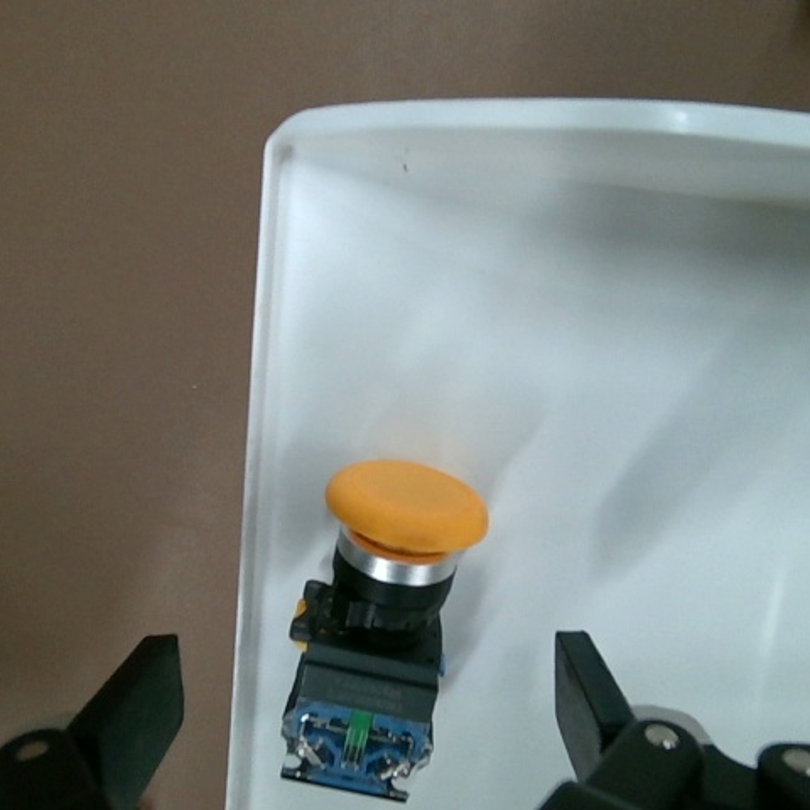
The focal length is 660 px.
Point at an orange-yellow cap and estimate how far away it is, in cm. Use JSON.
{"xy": [409, 507], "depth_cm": 15.9}
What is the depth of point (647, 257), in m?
0.170
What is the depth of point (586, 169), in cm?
14.2
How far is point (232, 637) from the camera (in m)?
0.425
